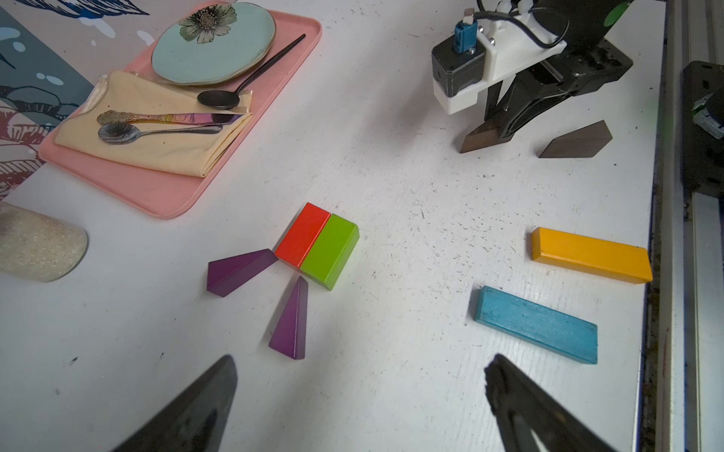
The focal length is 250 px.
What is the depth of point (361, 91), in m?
0.37
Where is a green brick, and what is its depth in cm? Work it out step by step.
Location: (330, 251)
Endpoints: (315, 280), (347, 220)
Size in pixels = sqrt((347 - 315)**2 + (280 - 220)**2) = 68 px
True size ~ 6.1 cm
Depth = focal length * true size / size in pixels = 250 * 6.1 / 68 = 22.4 cm
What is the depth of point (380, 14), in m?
0.45
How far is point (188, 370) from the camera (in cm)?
23.1
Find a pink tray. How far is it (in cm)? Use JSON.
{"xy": [162, 193], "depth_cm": 31.3}
